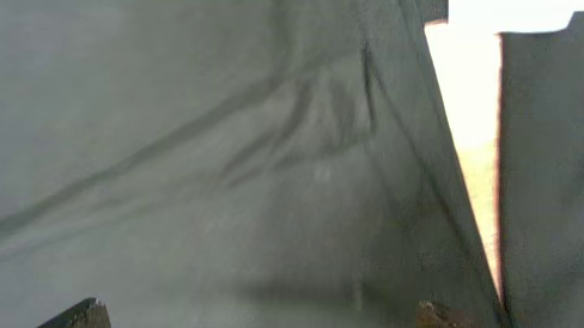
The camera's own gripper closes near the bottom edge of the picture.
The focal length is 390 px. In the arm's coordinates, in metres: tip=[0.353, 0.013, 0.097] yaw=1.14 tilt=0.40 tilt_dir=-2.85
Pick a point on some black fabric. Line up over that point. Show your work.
Black fabric: at (572, 134)
Going straight down, the gripper lands at: (316, 224)
Offset right in the image ≈ 0.102 m
Offset up in the image ≈ 0.045 m
Image right, in the arm's axes = (cos(yaw), sin(yaw)) = (cos(1.14), sin(1.14)) = (0.418, 0.909)
Image up, in the arm's axes = (-sin(yaw), cos(yaw)) = (-0.909, 0.418)
Move = offset right * image right + offset up * image up = 0.102 * (0.418, 0.909) + 0.045 * (-0.909, 0.418) = (0.002, 0.112) m
New position = tip + move = (0.353, 0.013) + (0.002, 0.112) = (0.355, 0.125) m
Length of the move = sqrt(0.002^2 + 0.112^2) = 0.112 m
Already lined up (within 0.02 m)? 0.112 >= 0.02, so no
